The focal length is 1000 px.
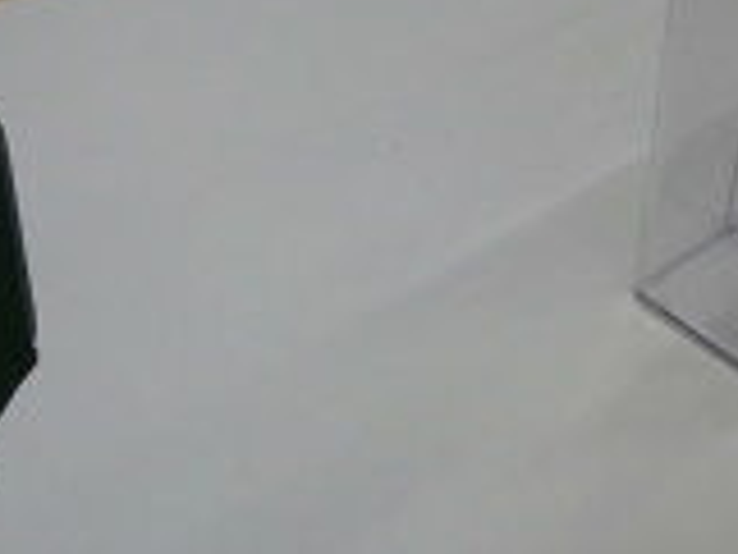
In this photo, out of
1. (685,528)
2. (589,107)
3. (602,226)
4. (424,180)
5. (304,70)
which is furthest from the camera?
(304,70)

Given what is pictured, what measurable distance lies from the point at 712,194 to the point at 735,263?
0.71 inches

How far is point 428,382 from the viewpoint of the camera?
0.832 feet

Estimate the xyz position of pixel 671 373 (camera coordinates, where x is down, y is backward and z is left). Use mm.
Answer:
(24, -249, -76)

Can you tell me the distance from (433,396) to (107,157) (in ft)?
0.511

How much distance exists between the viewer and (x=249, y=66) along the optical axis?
38.3cm

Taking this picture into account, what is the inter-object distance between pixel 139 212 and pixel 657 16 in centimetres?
22.3

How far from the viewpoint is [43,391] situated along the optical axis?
261 millimetres

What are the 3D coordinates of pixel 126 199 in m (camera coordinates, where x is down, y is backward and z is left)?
(-0.025, -0.322, 0.077)

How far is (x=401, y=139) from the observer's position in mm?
337

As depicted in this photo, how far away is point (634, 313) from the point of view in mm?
267

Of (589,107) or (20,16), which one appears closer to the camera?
(589,107)

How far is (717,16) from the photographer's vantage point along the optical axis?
0.661 feet

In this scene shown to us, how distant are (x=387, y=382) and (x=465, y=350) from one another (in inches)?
0.89

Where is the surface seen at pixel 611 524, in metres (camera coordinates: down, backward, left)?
(0.054, -0.218, -0.053)

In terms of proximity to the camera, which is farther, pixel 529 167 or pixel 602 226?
pixel 529 167

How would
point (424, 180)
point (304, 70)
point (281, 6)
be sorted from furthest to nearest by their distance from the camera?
point (281, 6) > point (304, 70) > point (424, 180)

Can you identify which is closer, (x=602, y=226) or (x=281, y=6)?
(x=602, y=226)

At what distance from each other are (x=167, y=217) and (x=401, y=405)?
10.9 centimetres

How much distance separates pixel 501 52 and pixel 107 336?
0.623ft

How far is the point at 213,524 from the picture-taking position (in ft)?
0.744

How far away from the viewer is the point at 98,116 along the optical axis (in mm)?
363

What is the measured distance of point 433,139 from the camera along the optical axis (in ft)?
1.102
